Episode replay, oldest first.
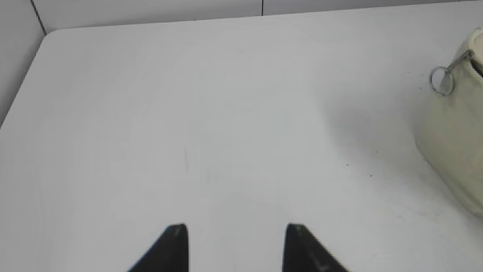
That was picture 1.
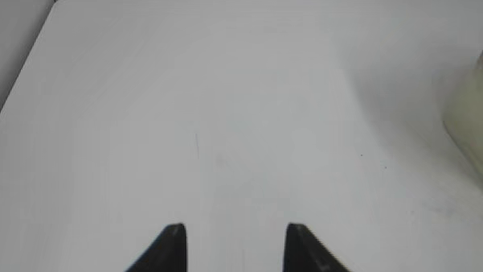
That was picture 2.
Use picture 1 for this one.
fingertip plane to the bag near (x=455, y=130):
27.2 cm
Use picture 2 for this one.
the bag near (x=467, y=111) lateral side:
right
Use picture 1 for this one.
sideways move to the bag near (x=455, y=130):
22.0 cm to the right
